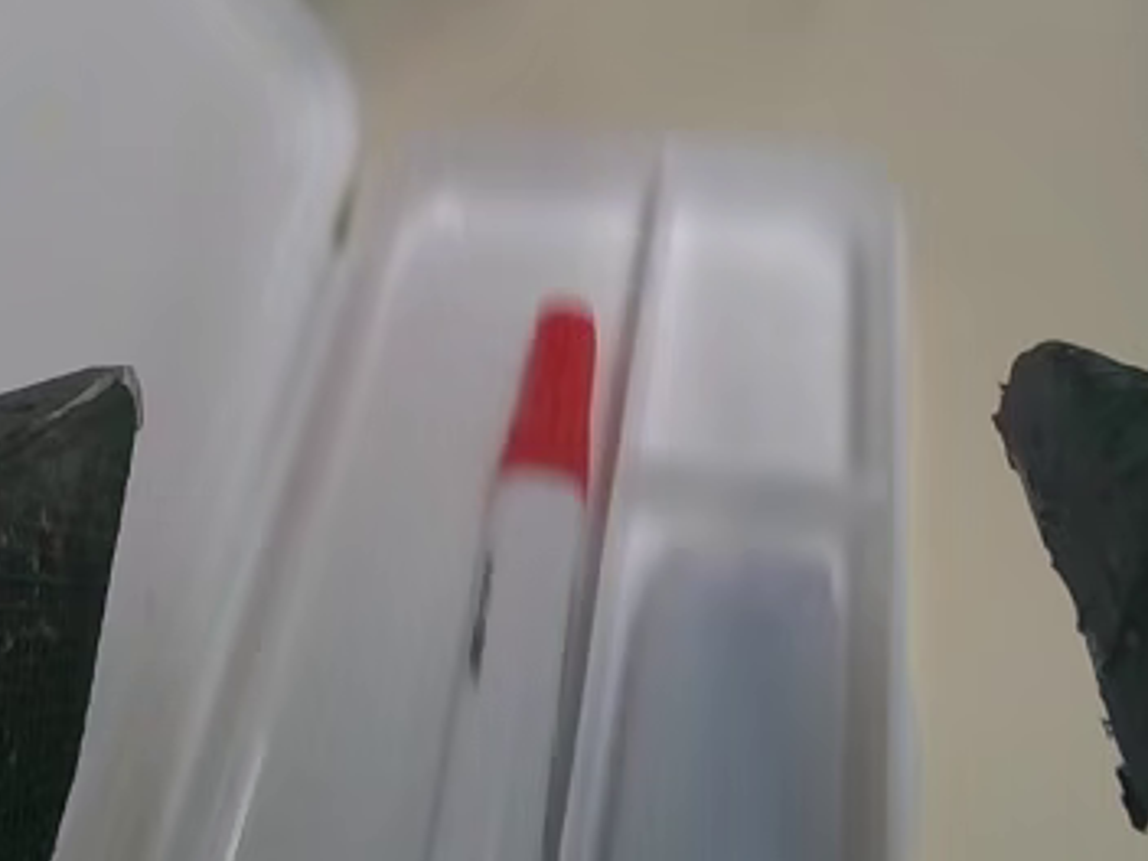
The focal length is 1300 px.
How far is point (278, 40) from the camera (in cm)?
20.5
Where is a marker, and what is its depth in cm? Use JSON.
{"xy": [487, 856], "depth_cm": 16.2}
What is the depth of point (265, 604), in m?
0.187
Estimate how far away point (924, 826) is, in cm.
16.2
